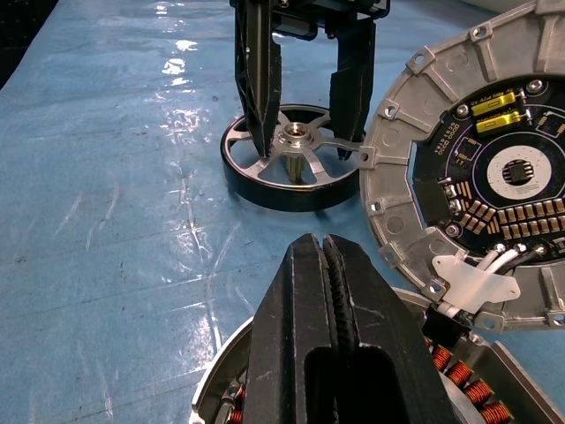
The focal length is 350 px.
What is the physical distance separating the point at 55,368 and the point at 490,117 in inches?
6.77

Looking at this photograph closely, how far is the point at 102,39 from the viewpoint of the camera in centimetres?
40.8

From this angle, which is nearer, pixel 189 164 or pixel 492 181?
pixel 492 181

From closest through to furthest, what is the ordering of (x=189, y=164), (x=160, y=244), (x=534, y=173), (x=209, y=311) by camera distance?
(x=534, y=173) < (x=209, y=311) < (x=160, y=244) < (x=189, y=164)

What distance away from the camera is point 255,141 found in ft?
0.576

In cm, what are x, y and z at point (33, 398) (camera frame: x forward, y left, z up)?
(11.9, 8.5, -6.5)

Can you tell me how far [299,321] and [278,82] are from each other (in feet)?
0.421

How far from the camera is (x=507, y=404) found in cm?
10.1

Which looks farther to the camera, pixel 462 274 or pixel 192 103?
pixel 192 103

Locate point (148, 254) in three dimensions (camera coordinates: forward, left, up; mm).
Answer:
(169, 63, -21)

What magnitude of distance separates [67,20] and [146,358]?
0.503m

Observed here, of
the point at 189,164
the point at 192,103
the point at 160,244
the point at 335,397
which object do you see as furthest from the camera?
the point at 192,103

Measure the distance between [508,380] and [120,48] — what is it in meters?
0.443

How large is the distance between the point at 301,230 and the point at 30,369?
13.0cm

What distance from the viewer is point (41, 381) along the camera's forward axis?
124 mm

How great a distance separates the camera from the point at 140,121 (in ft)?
0.868

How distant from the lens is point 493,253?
0.104 metres

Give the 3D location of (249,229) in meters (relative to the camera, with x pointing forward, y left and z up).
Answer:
(0.187, 0.016, -0.009)

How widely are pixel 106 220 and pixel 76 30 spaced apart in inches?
14.67

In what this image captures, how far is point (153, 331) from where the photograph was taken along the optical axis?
14.0 centimetres

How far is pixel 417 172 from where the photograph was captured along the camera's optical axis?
11.8cm

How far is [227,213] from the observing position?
0.195 metres

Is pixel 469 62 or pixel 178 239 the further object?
pixel 178 239
